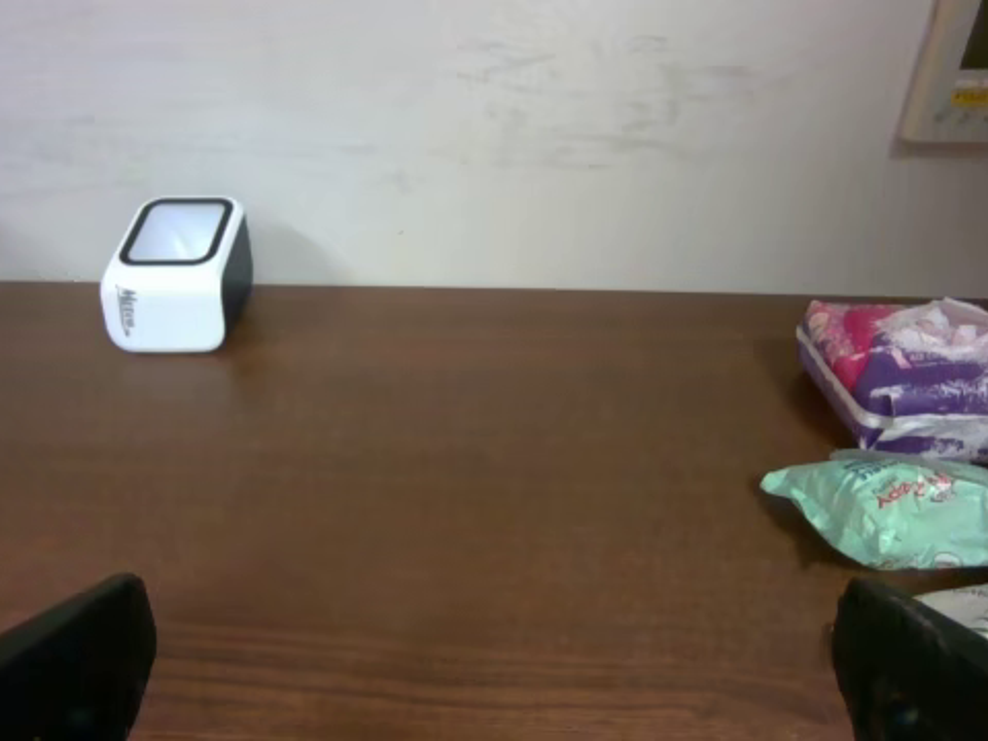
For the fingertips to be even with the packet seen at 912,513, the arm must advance 184 millimeters.
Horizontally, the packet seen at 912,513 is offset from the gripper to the right.
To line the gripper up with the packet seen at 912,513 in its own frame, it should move 200 millimeters to the right and 120 millimeters down.
